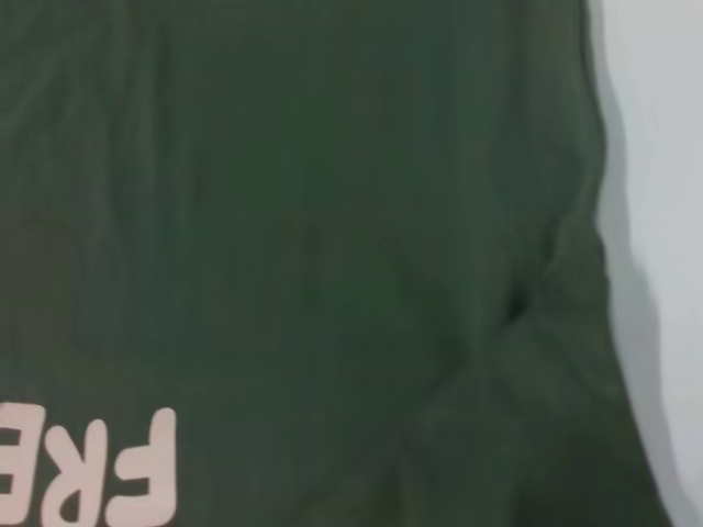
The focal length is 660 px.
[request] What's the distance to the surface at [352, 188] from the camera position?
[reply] 28.3 centimeters.
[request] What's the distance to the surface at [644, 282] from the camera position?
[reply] 22.6 centimeters.
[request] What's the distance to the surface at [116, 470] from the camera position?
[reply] 28.4 centimeters.
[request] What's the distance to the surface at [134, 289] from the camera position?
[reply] 31.2 centimeters.
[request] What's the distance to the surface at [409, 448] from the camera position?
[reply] 23.2 centimeters.
